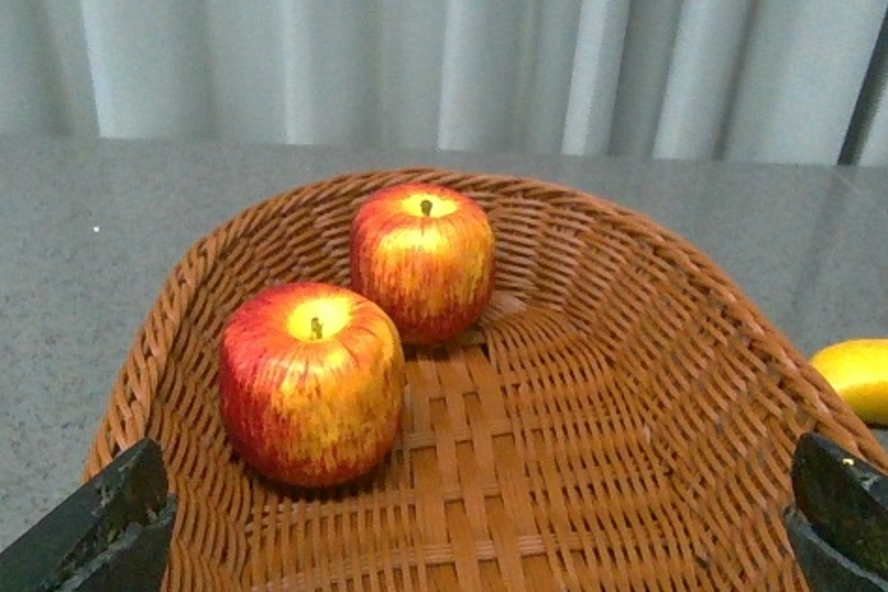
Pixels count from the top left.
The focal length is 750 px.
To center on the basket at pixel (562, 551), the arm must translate right.
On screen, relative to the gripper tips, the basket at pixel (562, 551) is lower.
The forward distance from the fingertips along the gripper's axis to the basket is 4.0 inches.
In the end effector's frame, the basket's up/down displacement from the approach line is 5.5 inches down.
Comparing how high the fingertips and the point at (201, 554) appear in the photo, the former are higher.
